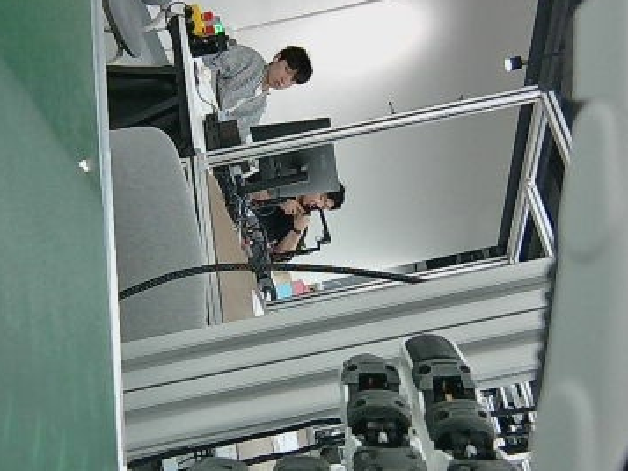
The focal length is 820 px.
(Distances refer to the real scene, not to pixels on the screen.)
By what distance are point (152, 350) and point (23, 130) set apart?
0.612 ft

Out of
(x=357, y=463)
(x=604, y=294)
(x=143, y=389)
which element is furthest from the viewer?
(x=143, y=389)

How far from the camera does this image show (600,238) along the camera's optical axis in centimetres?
6.6

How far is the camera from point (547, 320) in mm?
72

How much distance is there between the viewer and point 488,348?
45.5 cm

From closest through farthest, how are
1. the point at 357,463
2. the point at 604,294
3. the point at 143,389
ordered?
the point at 604,294
the point at 357,463
the point at 143,389

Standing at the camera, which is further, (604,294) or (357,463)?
(357,463)

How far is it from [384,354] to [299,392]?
2.04 inches

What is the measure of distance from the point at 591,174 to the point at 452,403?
5.58 inches

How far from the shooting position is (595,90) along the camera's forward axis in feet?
0.228

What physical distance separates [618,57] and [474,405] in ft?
0.518

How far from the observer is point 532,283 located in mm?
473

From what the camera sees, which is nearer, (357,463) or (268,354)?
(357,463)

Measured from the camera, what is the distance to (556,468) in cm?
6.7

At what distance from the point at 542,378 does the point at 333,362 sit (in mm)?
385

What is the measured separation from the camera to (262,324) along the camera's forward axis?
46.2cm

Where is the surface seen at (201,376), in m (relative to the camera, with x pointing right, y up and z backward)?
(-0.063, -0.079, -0.452)

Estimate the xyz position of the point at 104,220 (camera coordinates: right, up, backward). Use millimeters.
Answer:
(-99, 7, -383)

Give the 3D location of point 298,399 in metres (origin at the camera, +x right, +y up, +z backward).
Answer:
(-0.009, -0.091, -0.446)

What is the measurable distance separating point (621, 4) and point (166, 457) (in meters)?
0.438

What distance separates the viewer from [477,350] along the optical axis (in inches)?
17.92

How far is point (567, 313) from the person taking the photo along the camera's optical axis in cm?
6.7

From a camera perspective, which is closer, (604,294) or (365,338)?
(604,294)
